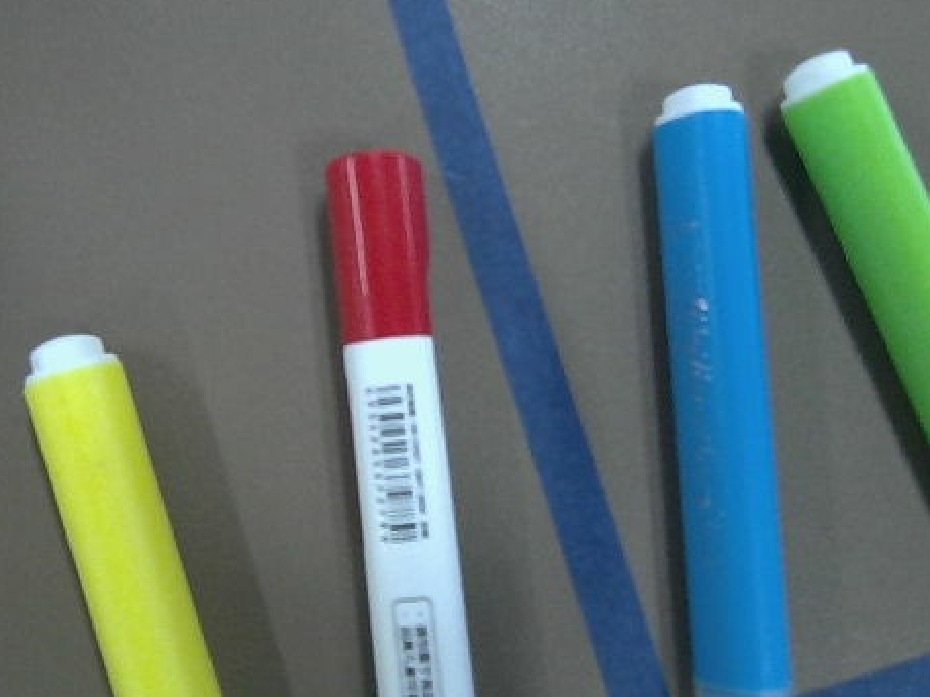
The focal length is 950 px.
approx. length of the barcode label seen at (391, 403) - 1 inch
the barcode label seen at (391, 403) camera range - 6 inches
